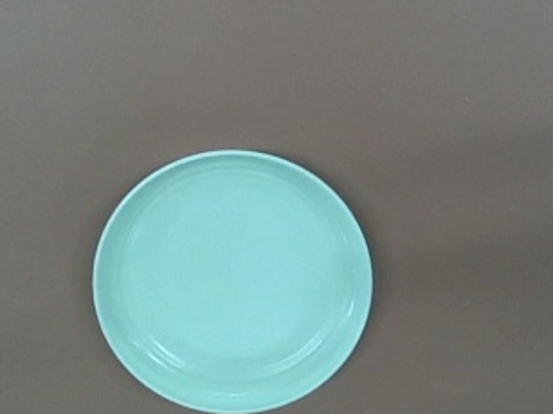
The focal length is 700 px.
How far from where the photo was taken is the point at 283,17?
0.477 m

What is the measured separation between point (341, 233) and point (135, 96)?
17.5 centimetres

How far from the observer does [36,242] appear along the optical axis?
1.685ft

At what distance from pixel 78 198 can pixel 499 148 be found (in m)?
0.307

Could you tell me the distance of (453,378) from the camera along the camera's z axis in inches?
21.44

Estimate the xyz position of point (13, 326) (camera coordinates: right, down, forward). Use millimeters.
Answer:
(-199, 91, 529)

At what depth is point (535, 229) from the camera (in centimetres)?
51.6

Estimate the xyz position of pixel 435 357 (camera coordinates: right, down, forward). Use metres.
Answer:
(0.123, 0.117, 0.540)

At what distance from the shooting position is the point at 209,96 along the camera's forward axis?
0.490 metres

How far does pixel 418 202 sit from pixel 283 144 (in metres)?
0.108

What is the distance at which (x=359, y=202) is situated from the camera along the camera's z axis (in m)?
0.510

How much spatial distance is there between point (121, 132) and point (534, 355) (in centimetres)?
35.6

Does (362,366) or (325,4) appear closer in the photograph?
(325,4)

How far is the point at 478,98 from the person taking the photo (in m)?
0.492

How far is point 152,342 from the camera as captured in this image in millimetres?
523

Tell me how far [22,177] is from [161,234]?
0.107m

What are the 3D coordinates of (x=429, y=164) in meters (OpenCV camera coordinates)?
(0.111, -0.031, 0.504)

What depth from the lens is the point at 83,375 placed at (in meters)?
0.540

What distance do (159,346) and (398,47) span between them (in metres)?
0.279

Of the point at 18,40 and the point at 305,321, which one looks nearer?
the point at 18,40

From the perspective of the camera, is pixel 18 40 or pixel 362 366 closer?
pixel 18 40
